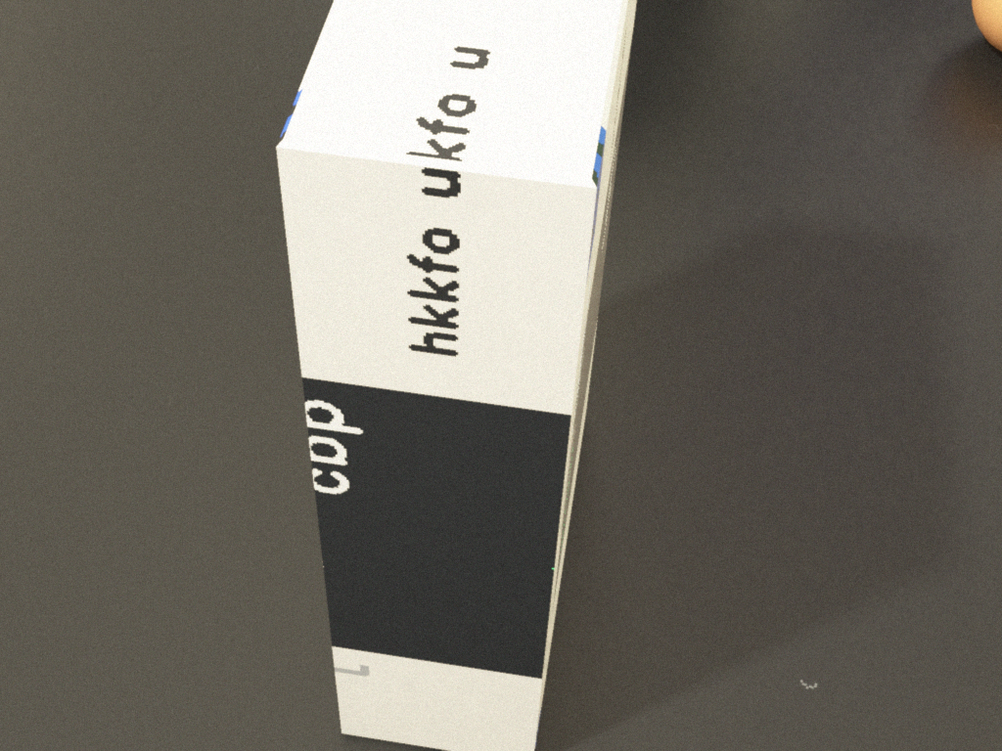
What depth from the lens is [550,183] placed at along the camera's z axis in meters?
0.177

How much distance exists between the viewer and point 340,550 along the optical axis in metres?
0.247

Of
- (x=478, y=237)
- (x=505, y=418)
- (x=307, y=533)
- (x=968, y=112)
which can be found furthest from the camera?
(x=968, y=112)

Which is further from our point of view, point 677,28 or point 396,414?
point 677,28

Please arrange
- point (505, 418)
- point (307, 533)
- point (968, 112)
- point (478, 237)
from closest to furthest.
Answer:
1. point (478, 237)
2. point (505, 418)
3. point (307, 533)
4. point (968, 112)

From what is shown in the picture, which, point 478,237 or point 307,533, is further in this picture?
point 307,533

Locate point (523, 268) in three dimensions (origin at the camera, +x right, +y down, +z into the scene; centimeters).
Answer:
(0.3, -1.4, 18.9)

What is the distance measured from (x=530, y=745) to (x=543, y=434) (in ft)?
0.332

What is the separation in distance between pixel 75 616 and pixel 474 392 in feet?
0.489

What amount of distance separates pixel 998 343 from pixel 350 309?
0.235 meters

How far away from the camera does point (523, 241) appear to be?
7.30 inches

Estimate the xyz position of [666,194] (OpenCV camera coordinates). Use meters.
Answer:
(0.048, -0.052, 0.414)

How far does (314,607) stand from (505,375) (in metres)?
0.133

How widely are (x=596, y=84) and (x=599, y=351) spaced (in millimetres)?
188

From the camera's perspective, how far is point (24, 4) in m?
0.463

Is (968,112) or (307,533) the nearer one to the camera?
(307,533)

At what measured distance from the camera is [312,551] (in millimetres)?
331

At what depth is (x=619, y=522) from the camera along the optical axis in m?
0.339

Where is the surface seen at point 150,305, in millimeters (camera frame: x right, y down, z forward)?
(-92, -18, 379)

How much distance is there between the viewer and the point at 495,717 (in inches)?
11.20

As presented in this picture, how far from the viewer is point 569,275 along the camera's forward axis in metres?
0.189

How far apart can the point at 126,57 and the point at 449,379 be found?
0.280m

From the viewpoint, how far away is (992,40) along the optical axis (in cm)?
45.1
